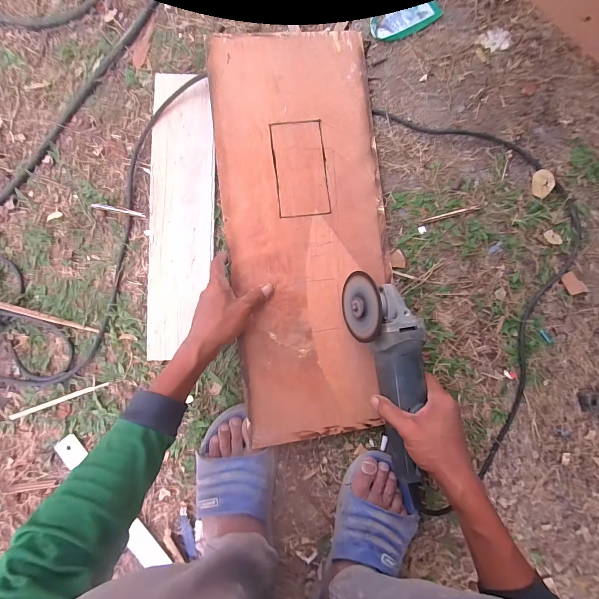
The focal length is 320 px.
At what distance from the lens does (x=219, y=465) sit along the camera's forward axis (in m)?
0.459

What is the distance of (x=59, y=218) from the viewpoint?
1.657ft

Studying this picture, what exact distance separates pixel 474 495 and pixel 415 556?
0.738ft

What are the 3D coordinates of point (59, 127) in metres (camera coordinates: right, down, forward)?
(-0.386, -0.277, 0.513)

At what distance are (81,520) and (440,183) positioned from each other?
0.611 metres

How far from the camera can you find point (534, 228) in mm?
504

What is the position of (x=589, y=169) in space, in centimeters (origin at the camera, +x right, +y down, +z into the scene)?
(46.1, -20.6, 50.6)

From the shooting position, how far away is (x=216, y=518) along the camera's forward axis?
44.7 cm

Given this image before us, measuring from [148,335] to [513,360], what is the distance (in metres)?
0.572

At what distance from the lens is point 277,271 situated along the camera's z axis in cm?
48.1

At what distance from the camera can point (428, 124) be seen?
517mm

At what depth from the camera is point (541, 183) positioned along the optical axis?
49.7cm

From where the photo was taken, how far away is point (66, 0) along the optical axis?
53.0 cm

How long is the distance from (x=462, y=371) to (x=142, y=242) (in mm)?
550

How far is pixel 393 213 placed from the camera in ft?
1.704

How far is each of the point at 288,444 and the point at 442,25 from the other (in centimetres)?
72.8

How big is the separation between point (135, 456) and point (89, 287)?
30.8 centimetres

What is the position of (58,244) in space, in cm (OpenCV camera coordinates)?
(-38.1, -8.8, 50.4)
